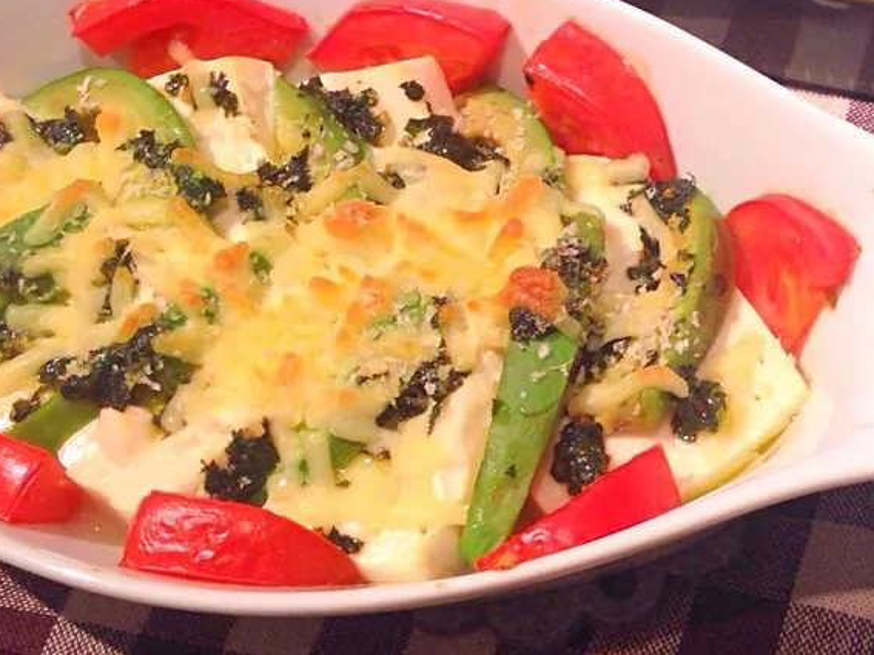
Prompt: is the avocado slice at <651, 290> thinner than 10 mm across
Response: no

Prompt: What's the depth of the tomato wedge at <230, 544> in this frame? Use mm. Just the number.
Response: 417

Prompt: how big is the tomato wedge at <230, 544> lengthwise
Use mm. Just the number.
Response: 47

